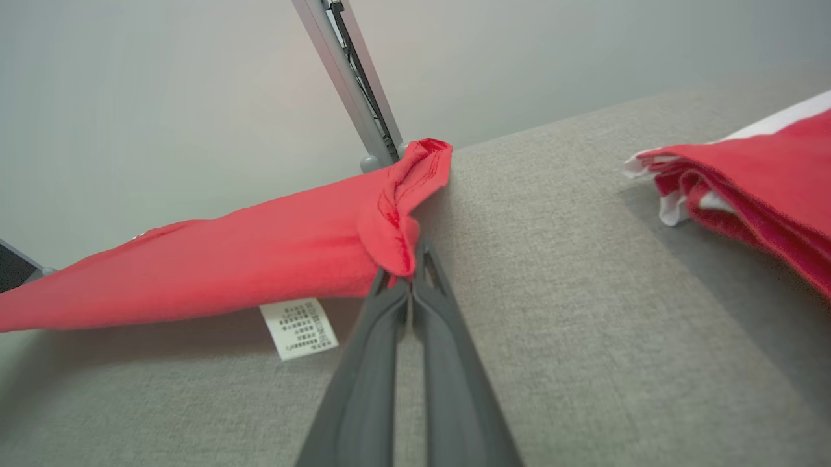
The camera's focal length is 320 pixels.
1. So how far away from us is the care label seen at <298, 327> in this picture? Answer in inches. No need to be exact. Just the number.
5
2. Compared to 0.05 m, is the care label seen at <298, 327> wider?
No
